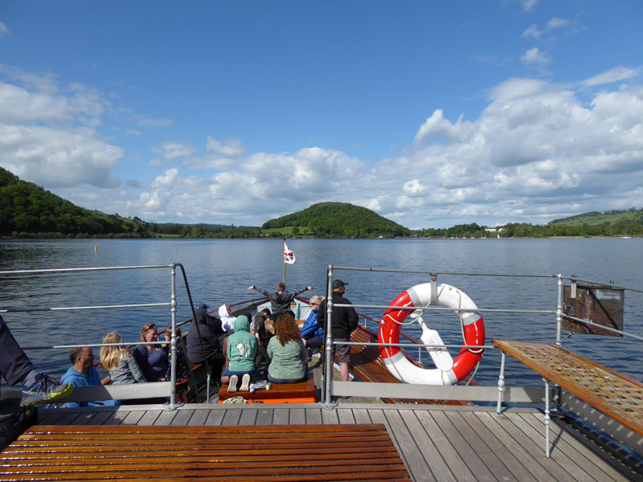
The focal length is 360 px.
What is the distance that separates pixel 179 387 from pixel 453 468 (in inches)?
131

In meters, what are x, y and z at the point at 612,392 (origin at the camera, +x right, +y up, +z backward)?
(2.13, -1.11, -2.65)

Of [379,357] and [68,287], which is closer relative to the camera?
[379,357]

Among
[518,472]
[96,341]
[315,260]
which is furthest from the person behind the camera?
[315,260]

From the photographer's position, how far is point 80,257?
4900 cm

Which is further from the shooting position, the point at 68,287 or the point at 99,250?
the point at 99,250

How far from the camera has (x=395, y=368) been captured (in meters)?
4.84

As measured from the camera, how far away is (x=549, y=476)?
271 cm

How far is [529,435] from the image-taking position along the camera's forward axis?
3277 mm

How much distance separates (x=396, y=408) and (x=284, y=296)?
183 inches

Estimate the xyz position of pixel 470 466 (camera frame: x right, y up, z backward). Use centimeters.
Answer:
(115, -174, -278)

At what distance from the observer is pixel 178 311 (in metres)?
18.9

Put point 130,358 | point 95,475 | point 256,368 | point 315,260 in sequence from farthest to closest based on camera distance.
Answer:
point 315,260
point 256,368
point 130,358
point 95,475

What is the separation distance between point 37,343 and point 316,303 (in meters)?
13.1

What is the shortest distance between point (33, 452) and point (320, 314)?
11.2ft

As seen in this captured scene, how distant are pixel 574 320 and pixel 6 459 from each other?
5281 millimetres

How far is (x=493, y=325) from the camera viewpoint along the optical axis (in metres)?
16.0

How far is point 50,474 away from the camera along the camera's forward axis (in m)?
2.28

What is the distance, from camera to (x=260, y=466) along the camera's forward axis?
94.3 inches

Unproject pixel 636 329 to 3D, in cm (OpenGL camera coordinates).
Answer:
(1345, -380, -1545)

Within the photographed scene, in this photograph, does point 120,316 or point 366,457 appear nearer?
point 366,457

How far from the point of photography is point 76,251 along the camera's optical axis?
60.9m

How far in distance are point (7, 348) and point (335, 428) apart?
2.59 m
